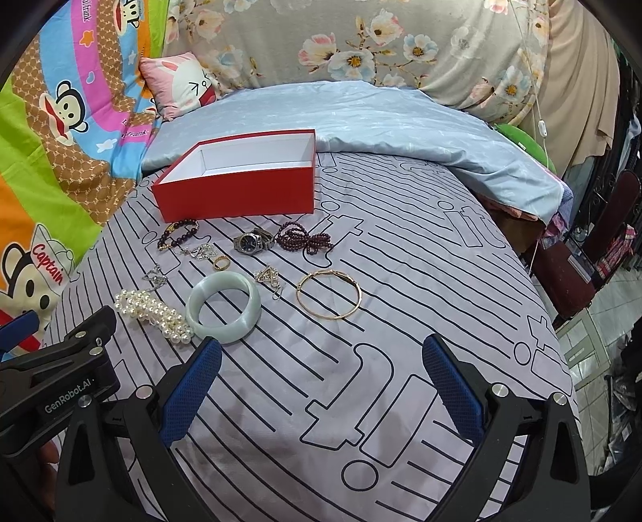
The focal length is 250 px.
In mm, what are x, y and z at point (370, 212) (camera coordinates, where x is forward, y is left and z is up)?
(323, -65, 77)

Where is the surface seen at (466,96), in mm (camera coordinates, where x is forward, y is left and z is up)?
(836, -702, 842)

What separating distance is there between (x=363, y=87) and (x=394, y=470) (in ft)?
4.071

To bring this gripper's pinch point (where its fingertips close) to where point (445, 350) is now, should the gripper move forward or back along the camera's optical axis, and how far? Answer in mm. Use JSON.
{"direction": "back", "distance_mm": 36}

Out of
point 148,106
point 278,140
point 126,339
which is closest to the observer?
point 126,339

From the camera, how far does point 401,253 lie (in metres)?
0.270

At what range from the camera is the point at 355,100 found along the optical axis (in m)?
0.771

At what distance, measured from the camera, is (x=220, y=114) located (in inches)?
25.99

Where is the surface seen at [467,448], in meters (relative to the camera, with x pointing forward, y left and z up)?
(0.130, -0.111, -0.137)

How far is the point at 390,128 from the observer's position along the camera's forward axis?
521mm

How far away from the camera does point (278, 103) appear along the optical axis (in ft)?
2.403

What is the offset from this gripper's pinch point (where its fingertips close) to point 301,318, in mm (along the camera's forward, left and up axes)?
(89, 20, -6)

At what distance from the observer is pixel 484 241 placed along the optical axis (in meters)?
0.284

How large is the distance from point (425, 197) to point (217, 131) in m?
0.511

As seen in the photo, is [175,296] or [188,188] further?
[188,188]

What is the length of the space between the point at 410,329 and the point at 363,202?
198 mm

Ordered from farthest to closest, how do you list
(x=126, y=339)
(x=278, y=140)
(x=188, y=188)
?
(x=278, y=140) > (x=188, y=188) > (x=126, y=339)

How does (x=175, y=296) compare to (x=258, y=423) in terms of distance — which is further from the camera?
(x=175, y=296)

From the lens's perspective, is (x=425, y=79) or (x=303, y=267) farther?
(x=425, y=79)

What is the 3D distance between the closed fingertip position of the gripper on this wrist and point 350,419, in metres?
0.080

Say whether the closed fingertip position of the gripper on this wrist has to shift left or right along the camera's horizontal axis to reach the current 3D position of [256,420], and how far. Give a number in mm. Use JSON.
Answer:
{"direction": "left", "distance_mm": 50}

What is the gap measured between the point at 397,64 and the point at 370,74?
145mm

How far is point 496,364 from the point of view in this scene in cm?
17.5

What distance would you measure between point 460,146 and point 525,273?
39.4 centimetres

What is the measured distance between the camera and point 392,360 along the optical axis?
18.9cm

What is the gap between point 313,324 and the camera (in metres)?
0.214

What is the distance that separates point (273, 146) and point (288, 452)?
1.495ft
